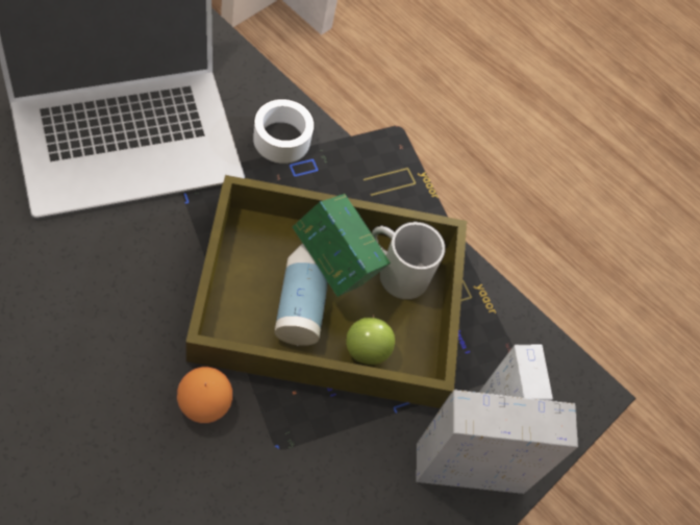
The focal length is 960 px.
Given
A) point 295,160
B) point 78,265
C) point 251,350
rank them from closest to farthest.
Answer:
point 251,350, point 78,265, point 295,160

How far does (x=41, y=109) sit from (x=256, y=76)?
1.267ft

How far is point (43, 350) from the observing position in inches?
56.46

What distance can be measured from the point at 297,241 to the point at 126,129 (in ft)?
1.162

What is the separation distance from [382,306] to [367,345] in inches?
4.95

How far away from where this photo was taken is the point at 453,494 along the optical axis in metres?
1.429

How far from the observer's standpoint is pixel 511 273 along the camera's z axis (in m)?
2.702

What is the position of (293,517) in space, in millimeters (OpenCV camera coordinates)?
(-81, 364, 1374)

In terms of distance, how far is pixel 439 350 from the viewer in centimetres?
152.7

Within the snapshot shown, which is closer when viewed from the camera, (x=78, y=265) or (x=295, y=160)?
(x=78, y=265)

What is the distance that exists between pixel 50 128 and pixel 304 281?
52.3 cm

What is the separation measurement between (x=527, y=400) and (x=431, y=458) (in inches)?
6.55

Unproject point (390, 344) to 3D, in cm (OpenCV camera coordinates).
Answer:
(6.1, 12.4, 145.9)

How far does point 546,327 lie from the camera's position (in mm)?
1589

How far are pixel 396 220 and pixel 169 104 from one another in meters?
0.453

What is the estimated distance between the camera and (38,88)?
1617 millimetres

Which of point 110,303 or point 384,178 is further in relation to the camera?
point 384,178

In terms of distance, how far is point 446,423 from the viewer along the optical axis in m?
1.282

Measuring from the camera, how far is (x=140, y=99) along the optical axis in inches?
65.61

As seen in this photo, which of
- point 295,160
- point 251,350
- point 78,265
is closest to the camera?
point 251,350

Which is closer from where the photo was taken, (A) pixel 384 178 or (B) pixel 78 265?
(B) pixel 78 265

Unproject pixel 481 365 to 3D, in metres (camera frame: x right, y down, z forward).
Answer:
(0.209, 0.163, 1.536)

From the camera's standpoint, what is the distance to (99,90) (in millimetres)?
1663
